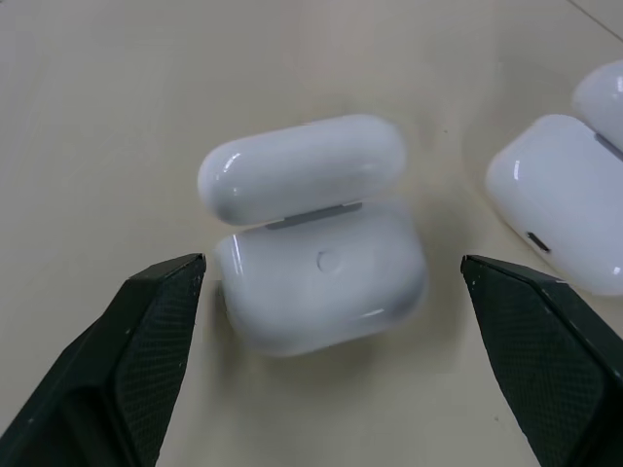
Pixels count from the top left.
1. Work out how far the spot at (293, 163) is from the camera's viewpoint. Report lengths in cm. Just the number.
8.7
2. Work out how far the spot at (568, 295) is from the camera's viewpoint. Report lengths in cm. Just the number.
6.9
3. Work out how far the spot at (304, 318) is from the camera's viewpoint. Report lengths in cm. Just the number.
9.3
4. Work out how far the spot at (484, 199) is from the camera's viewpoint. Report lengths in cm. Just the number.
12.5
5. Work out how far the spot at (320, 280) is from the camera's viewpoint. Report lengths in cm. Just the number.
9.5
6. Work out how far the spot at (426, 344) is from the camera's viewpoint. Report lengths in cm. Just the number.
10.3
